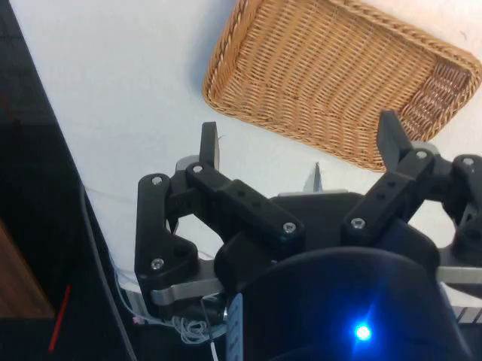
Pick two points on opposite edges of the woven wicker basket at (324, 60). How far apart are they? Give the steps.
Actual size ≈ 29.7 cm
Edge pixels: (224, 31), (451, 119)
Size in pixels = √((451 - 224)² + (119 - 31)²) = 243 px
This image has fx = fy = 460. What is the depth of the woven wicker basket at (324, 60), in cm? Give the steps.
Depth = focal length × actual size / size in pixels = 460 × 29.7 / 243 = 56.2 cm
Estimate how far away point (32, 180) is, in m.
1.58
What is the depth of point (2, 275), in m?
1.01
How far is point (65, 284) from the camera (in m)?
1.24
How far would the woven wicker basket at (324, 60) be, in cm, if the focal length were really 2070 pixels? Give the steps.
Depth = focal length × actual size / size in pixels = 2070 × 29.7 / 243 = 253.0 cm
